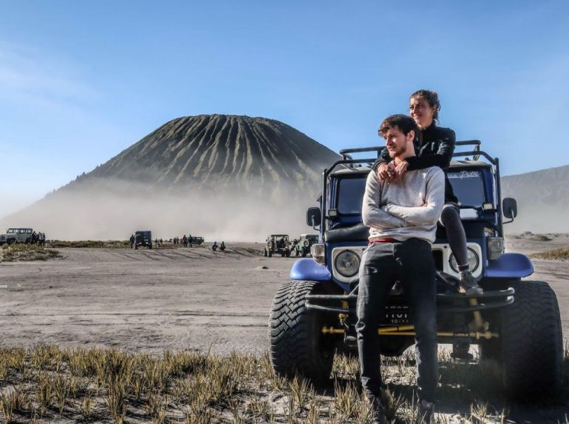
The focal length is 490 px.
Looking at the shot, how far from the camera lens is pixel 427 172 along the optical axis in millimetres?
3262

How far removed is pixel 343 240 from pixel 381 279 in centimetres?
91

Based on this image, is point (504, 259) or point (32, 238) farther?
point (32, 238)

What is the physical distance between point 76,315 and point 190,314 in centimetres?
207

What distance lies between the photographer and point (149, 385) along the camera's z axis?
4.04 m

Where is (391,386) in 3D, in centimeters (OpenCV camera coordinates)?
(94, 153, 432)

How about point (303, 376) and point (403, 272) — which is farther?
point (303, 376)

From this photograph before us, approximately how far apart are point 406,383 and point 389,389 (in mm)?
379

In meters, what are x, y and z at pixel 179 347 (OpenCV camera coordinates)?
(-1.36, 1.76, 6.39)

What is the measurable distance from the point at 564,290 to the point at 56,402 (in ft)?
45.4

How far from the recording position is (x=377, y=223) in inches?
128

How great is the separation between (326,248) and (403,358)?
2.23 meters

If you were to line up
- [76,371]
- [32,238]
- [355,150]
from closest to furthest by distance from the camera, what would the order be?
[76,371] → [355,150] → [32,238]

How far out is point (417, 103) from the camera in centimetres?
383

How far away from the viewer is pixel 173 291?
1353cm

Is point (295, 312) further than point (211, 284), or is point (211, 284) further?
point (211, 284)

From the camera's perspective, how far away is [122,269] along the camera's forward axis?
2259 cm

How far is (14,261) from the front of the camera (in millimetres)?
27879

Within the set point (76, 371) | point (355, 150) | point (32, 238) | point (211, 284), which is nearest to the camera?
point (76, 371)

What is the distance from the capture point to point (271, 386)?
13.7 feet

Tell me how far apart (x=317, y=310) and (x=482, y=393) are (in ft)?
5.23

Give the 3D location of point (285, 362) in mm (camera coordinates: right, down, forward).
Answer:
(13, 1250, 4085)

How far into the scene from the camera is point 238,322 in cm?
845
